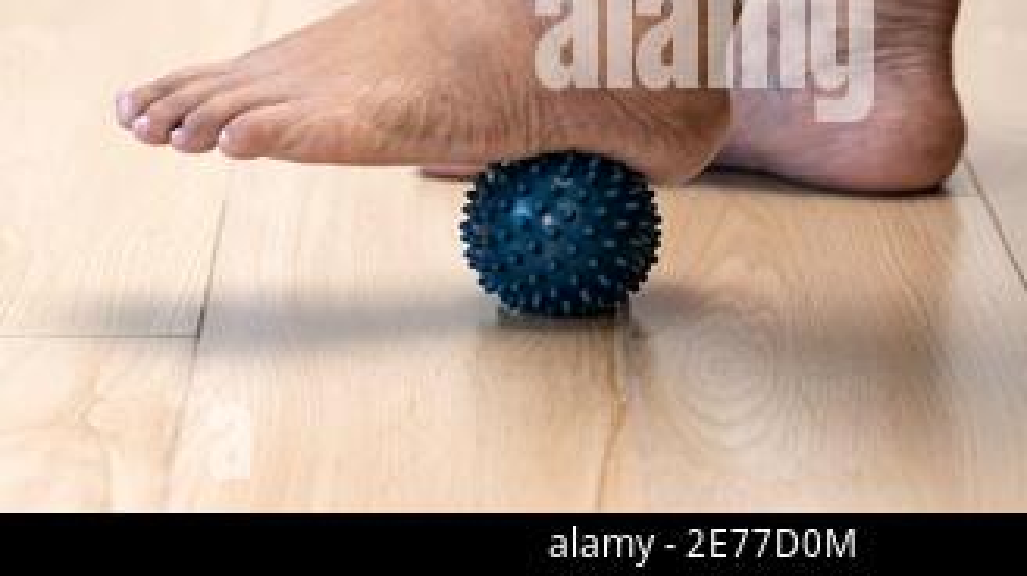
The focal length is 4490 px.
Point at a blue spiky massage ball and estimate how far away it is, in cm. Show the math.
Location: (562, 233)
Edge pixels: (461, 233), (659, 236)
Size in pixels = sqrt((659 - 461)^2 + (236 - 233)^2) = 198 px
True size: about 7.5 cm
Depth = focal length * true size / size in pixels = 4490 * 7.5 / 198 = 170.1 cm
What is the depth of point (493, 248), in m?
1.715
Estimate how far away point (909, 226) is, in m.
1.875
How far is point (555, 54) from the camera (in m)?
1.711
